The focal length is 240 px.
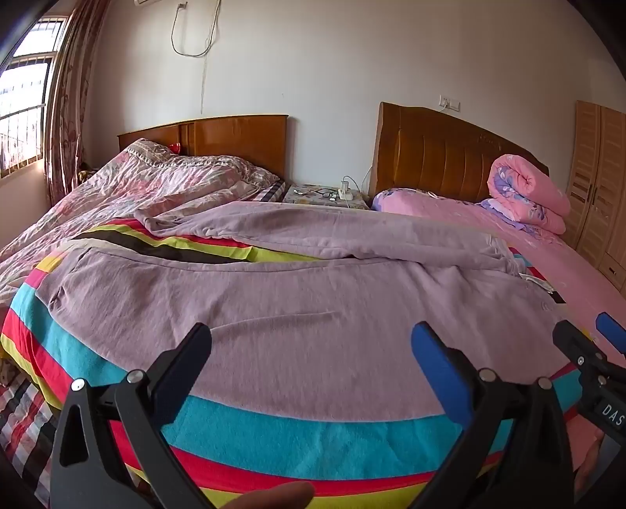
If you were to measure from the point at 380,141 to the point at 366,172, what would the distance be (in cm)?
27.1

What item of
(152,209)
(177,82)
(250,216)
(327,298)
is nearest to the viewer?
(327,298)

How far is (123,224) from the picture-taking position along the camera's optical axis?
427mm

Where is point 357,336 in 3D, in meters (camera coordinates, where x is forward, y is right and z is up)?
(0.260, 0.051, -0.088)

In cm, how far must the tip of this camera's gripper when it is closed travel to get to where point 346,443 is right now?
12.5

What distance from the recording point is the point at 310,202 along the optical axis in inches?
53.26

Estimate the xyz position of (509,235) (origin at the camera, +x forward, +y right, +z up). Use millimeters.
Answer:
(980, 1059, 121)

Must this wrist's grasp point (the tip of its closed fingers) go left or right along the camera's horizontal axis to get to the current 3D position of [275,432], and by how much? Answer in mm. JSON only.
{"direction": "left", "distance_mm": 30}

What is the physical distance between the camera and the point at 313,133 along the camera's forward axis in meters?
1.530

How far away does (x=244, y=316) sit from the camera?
27.4cm

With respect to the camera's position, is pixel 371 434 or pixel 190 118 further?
pixel 190 118

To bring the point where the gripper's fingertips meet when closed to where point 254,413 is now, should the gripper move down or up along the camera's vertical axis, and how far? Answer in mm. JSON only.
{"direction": "down", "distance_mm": 101}

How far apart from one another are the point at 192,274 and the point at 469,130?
1.942 metres

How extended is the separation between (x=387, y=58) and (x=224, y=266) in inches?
70.24

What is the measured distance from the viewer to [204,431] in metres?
0.152

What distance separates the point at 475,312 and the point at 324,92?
1.631m

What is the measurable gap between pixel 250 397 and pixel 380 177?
1.574 m

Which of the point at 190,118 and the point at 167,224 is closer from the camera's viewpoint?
the point at 167,224

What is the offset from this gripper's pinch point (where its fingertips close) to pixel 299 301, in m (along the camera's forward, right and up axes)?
(0.174, -0.016, -0.021)

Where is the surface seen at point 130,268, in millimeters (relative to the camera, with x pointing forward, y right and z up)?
(305, -289, -16)

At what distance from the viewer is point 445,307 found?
294mm

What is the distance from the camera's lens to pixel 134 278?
0.291 metres

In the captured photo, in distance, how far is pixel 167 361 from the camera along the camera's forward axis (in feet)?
0.231

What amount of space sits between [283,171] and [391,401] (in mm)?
1645

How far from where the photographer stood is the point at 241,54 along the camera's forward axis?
1217 mm

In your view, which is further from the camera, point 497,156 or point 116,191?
point 497,156

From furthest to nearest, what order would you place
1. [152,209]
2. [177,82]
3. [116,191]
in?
[177,82] → [116,191] → [152,209]
